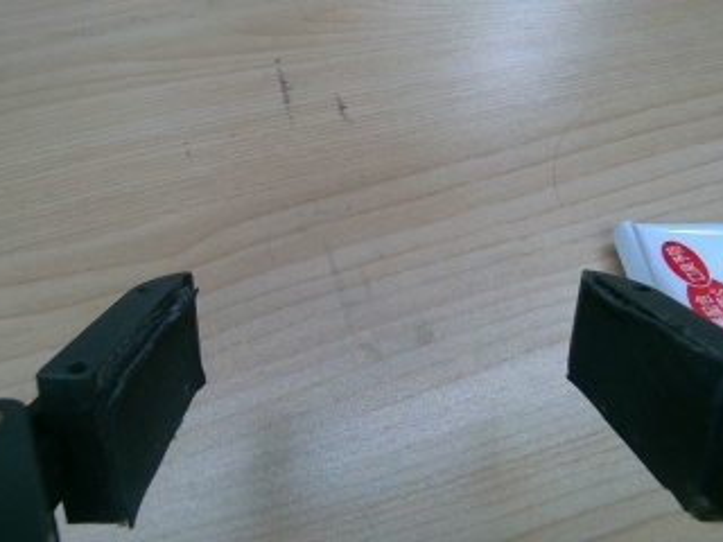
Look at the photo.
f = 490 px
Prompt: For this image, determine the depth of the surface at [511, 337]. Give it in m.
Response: Looks like 0.150 m.

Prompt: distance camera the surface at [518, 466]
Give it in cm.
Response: Around 13.1 cm.

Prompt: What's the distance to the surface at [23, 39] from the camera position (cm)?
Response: I'd estimate 22.7 cm.

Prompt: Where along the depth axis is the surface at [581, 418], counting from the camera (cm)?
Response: The surface at [581, 418] sits about 13.7 cm away.

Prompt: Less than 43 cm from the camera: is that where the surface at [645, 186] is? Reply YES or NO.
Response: YES

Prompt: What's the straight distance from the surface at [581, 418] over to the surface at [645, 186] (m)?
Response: approx 0.090 m

